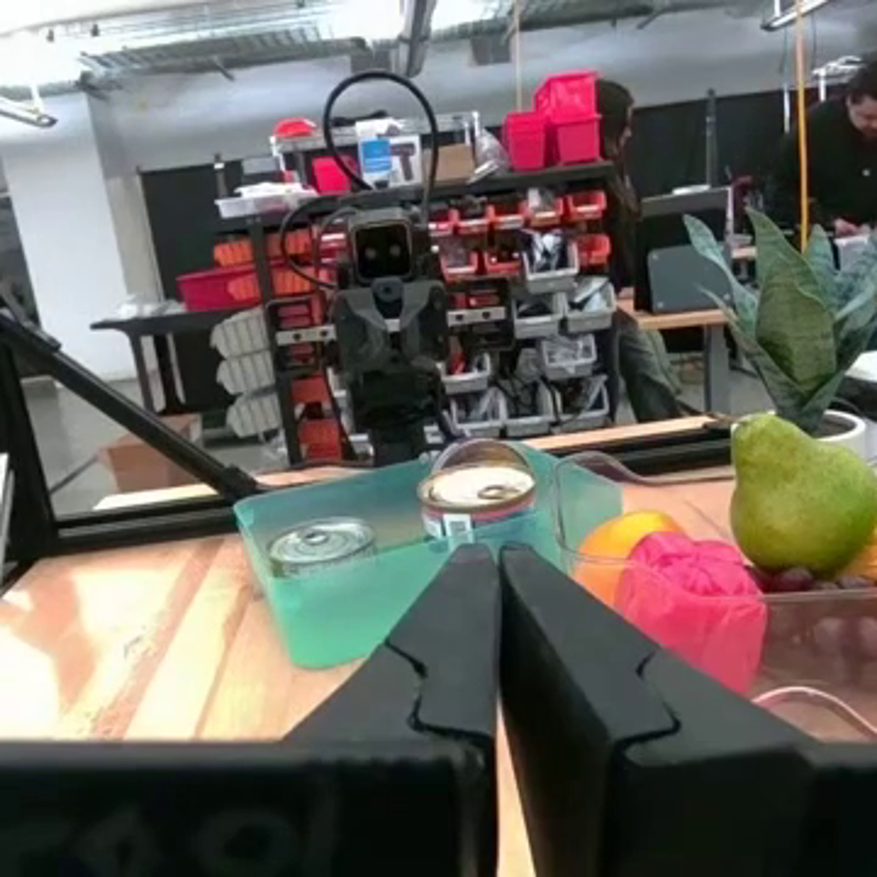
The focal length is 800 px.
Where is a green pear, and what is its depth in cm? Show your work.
Position in the image: (807, 488)
Edges: (806, 434), (806, 566)
Apparent span = 566 − 434 = 132 px
Physical span ≈ 7.0 cm
Distance = focal length × physical span / apparent span = 800 × 7.0 / 132 = 42.4 cm
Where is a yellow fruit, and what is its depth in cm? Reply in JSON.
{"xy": [622, 532], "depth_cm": 44.4}
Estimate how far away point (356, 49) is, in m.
4.564
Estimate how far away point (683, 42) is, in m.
4.494
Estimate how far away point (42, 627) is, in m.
0.611
